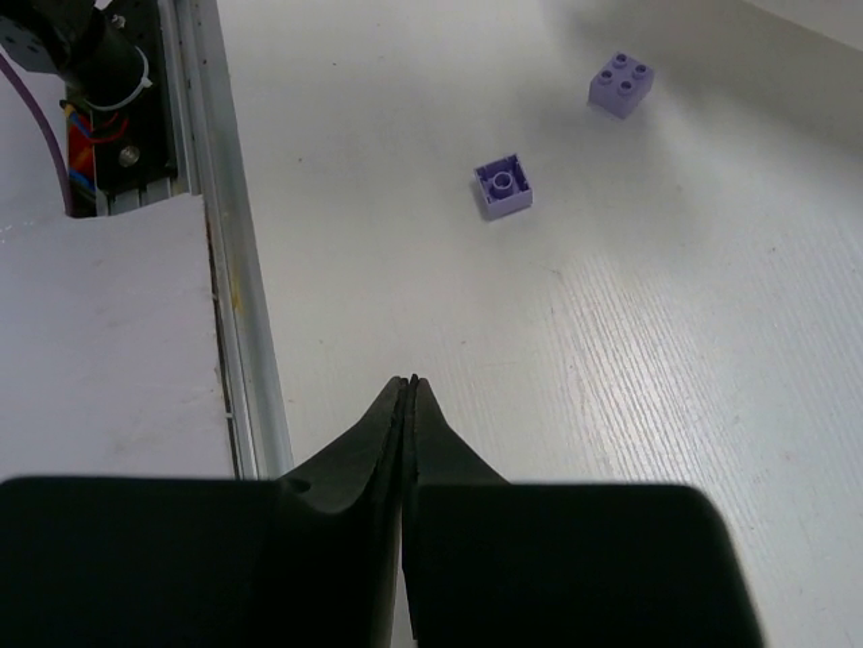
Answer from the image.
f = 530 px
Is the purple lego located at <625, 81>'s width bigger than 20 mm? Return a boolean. true
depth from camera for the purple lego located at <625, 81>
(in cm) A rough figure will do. 36
